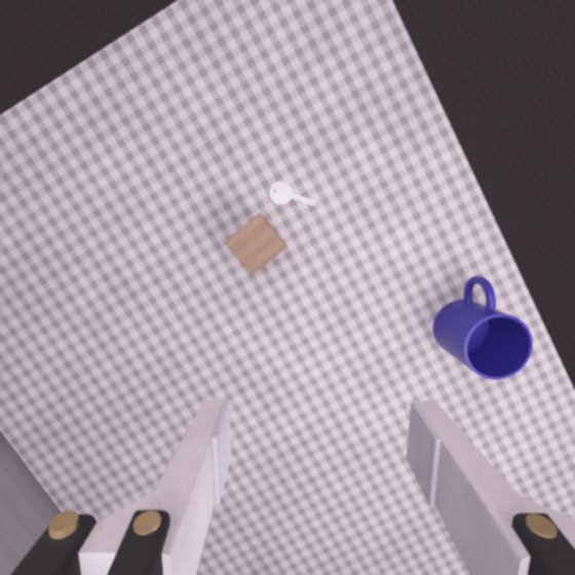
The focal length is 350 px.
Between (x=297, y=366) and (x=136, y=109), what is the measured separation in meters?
0.375

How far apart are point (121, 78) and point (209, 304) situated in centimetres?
28.7

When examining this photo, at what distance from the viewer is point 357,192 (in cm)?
43.5

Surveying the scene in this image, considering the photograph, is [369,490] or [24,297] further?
[369,490]

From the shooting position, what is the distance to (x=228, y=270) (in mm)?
449

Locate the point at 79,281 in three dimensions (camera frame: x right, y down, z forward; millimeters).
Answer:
(-267, -7, 451)

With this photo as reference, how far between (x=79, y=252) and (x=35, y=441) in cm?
27.3

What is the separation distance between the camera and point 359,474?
493 mm

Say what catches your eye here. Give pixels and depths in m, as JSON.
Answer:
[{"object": "block", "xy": [256, 243], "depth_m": 0.381}, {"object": "key", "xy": [285, 194], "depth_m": 0.432}, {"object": "mug", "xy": [490, 340], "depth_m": 0.449}]

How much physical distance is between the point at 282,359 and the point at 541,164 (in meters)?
1.175

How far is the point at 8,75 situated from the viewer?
1095 millimetres

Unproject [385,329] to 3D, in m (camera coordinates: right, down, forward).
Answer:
(0.129, 0.055, 0.461)

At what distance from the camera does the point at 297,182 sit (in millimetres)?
433

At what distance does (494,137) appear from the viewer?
44.31 inches

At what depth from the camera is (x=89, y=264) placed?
44.8 centimetres

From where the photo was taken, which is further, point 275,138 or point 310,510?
point 310,510

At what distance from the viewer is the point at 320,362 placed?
1.536ft

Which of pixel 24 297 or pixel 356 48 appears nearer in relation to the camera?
pixel 356 48
